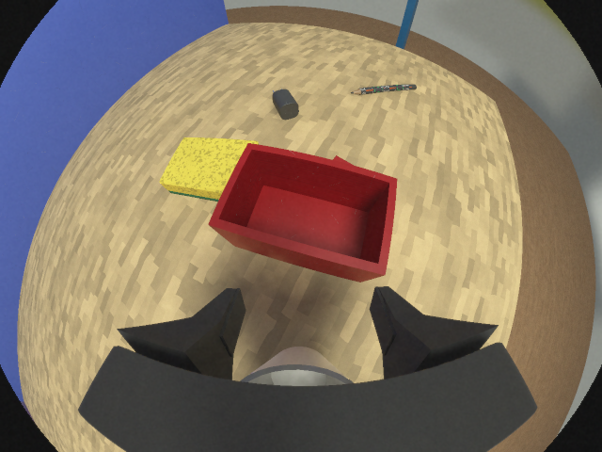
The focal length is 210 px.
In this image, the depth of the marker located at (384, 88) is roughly 0.268m.
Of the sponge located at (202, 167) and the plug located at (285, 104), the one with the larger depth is the plug.
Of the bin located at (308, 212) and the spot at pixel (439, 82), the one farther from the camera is the spot at pixel (439, 82).
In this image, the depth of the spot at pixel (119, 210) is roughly 0.210m.
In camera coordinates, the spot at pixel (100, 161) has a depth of 0.248m.
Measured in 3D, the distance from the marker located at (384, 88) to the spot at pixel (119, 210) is 0.445m.
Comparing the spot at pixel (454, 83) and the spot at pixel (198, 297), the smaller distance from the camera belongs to the spot at pixel (198, 297).
